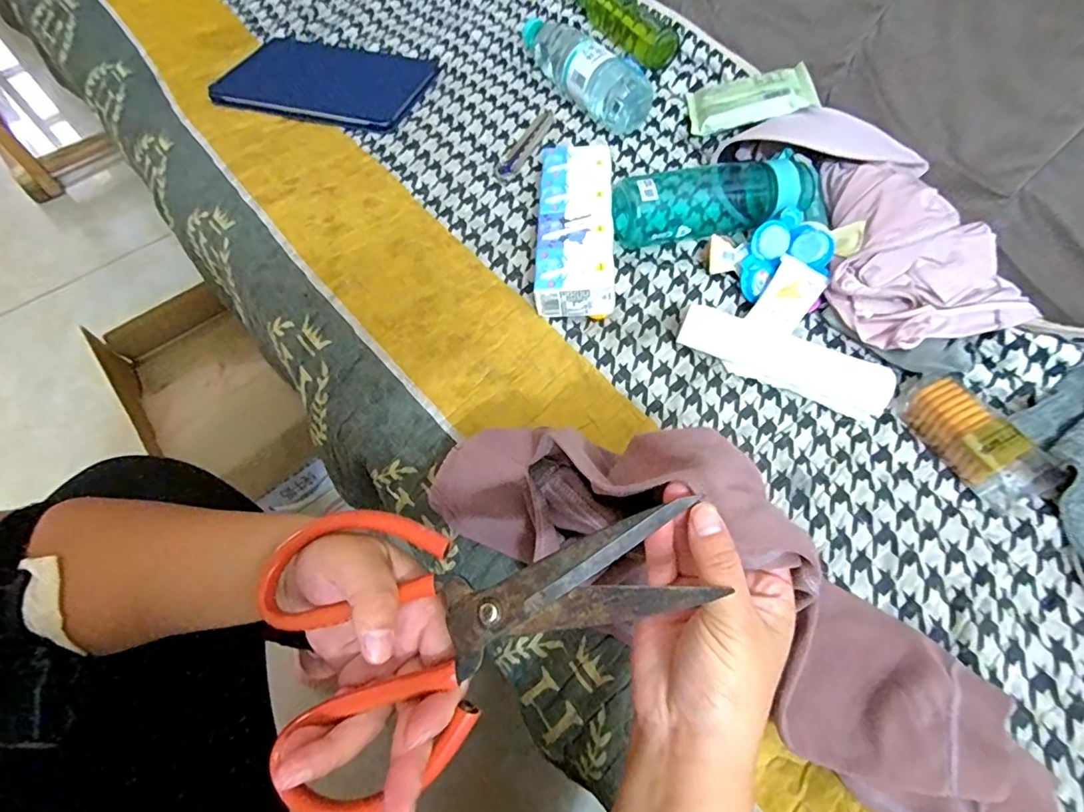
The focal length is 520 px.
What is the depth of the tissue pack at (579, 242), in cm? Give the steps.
Edges: (574, 146), (574, 317)
Actual span: about 17.4 cm
Span in pixels = 317 - 146 = 171 px
Depth = focal length * actual span / span in pixels = 520 * 17.4 / 171 = 52.9 cm
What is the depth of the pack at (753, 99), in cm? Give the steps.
Edges: (689, 116), (814, 83)
Actual span: about 14.9 cm
Span in pixels = sqrt((814 - 689)^2 + (116 - 83)^2) = 129 px
Depth = focal length * actual span / span in pixels = 520 * 14.9 / 129 = 60.1 cm
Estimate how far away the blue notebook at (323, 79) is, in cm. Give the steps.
Edges: (209, 96), (436, 66)
Actual span: about 29.8 cm
Span in pixels = sqrt((436 - 209)^2 + (96 - 66)^2) = 229 px
Depth = focal length * actual span / span in pixels = 520 * 29.8 / 229 = 67.7 cm
